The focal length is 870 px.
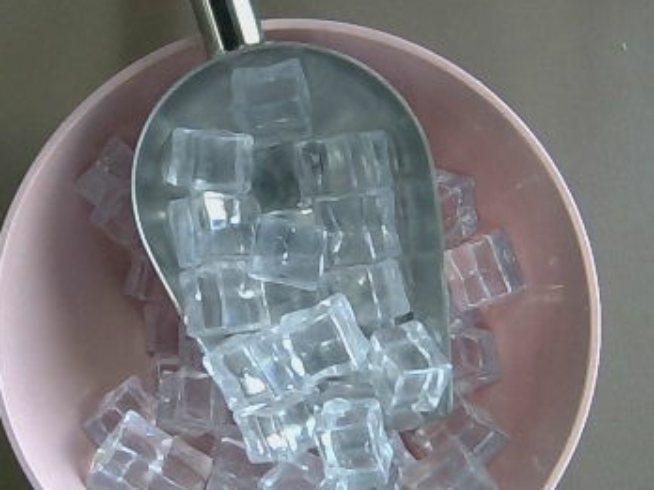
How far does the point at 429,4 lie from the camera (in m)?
0.404

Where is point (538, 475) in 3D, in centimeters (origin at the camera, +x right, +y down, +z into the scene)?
(7.2, 7.9, 30.1)

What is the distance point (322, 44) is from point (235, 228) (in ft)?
0.228

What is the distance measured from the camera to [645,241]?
40.4cm

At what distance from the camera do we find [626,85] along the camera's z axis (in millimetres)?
408

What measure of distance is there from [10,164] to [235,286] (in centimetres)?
14.8

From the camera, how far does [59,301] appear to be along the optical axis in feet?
1.062

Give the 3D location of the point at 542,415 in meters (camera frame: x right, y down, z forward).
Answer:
(0.077, 0.062, 0.318)

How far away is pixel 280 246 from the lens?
0.992 feet

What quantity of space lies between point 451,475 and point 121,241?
0.156 meters

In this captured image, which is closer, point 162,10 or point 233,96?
point 233,96

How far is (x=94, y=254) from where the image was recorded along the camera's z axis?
343mm

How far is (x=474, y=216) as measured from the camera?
13.79 inches

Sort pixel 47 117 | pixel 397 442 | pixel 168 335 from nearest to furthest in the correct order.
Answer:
pixel 397 442 < pixel 168 335 < pixel 47 117

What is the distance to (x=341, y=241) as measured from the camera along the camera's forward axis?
30.5 cm

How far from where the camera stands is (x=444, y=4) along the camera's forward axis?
0.404m

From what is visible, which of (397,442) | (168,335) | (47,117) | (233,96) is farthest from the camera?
(47,117)

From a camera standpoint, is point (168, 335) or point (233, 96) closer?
point (233, 96)

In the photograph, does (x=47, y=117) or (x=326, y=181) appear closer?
(x=326, y=181)

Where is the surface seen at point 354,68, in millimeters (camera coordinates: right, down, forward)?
(8, -57, 288)

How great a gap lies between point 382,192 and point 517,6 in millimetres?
150

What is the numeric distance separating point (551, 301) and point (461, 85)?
87 mm

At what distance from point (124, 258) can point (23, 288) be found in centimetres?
6.3
